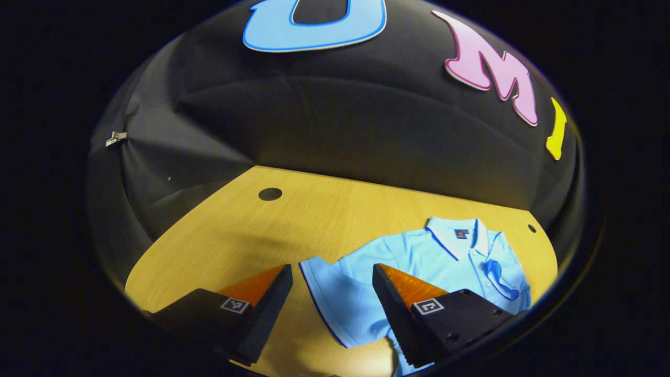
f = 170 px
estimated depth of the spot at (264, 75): 0.229 m
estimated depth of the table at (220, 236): 0.210 m
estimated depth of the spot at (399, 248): 0.243 m
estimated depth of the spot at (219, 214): 0.249 m
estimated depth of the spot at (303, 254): 0.216 m
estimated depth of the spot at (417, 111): 0.252 m
